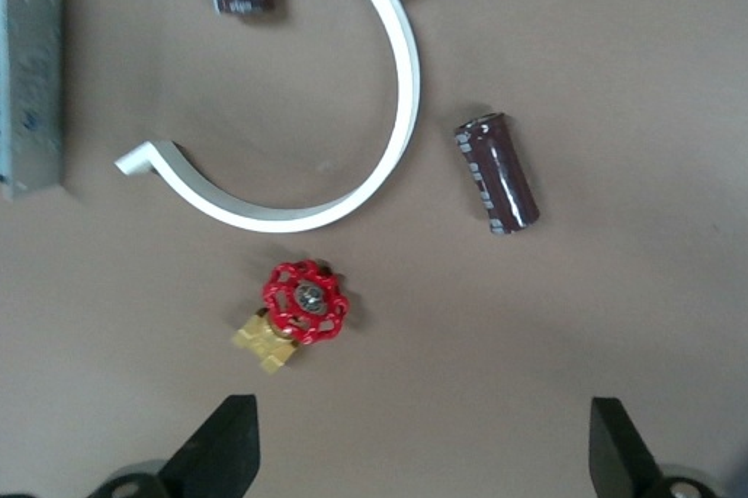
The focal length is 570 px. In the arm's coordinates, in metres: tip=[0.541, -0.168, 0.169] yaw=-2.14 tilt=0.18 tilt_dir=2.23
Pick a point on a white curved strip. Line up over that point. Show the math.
White curved strip: at (161, 157)
Spot straight below the gripper: (460, 242)
Error right in the picture: about -0.163 m
Error up in the picture: about 0.057 m
Picture right, in the arm's axes = (cos(yaw), sin(yaw)) = (cos(-2.14), sin(-2.14)) = (-0.539, -0.842)
Picture up, in the arm's axes = (-sin(yaw), cos(yaw)) = (0.842, -0.539)
Move = error right * picture right + error up * picture up = -0.163 * (-0.539, -0.842) + 0.057 * (0.842, -0.539) = (0.136, 0.107) m
Goal = tip + move = (0.541, -0.168) + (0.136, 0.107) = (0.677, -0.061) m
Length of the move = sqrt(0.136^2 + 0.107^2) = 0.173 m
Lined up already (within 0.02 m)? 0.173 >= 0.02, so no
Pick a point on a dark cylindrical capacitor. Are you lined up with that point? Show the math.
Dark cylindrical capacitor: at (485, 143)
Spot straight below the gripper: (460, 242)
Error right in the picture: about 0.015 m
Error up in the picture: about 0.063 m
Picture right, in the arm's axes = (cos(yaw), sin(yaw)) = (cos(-2.14), sin(-2.14)) = (-0.539, -0.842)
Picture up, in the arm's axes = (-sin(yaw), cos(yaw)) = (0.842, -0.539)
Move = error right * picture right + error up * picture up = 0.015 * (-0.539, -0.842) + 0.063 * (0.842, -0.539) = (0.045, -0.047) m
Goal = tip + move = (0.541, -0.168) + (0.045, -0.047) = (0.586, -0.215) m
Length of the move = sqrt(0.045^2 + (-0.047)^2) = 0.065 m
Lined up (within 0.02 m)? 0.065 >= 0.02, so no
